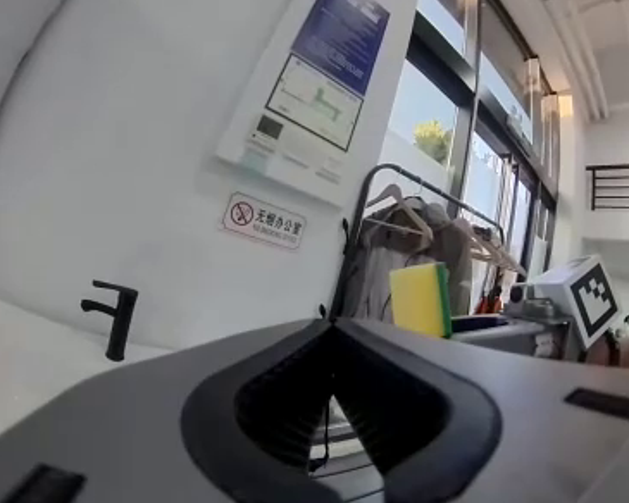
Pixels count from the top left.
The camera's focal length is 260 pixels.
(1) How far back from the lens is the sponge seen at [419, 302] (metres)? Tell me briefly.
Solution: The sponge seen at [419, 302] lies at roughly 0.21 m from the camera.
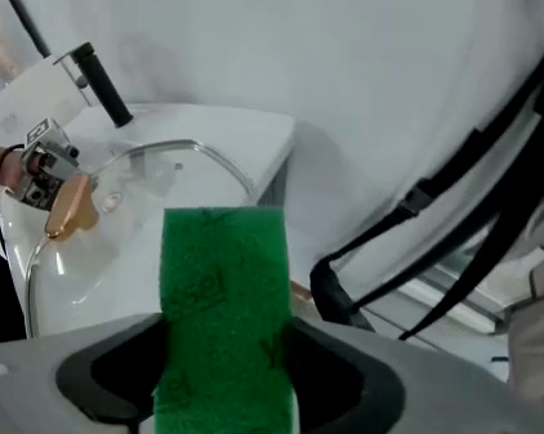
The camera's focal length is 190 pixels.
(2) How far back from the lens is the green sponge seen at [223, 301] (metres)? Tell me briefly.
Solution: The green sponge seen at [223, 301] lies at roughly 0.10 m from the camera.
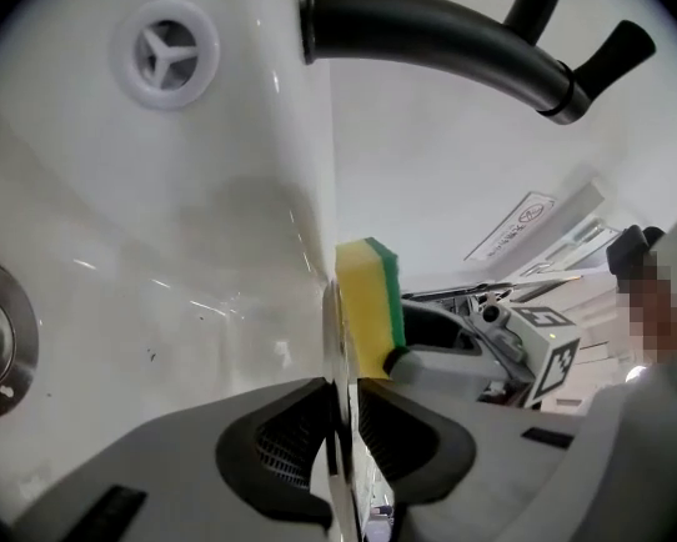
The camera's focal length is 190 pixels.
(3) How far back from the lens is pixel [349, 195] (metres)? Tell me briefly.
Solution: Pixel [349, 195] lies at roughly 0.25 m from the camera.
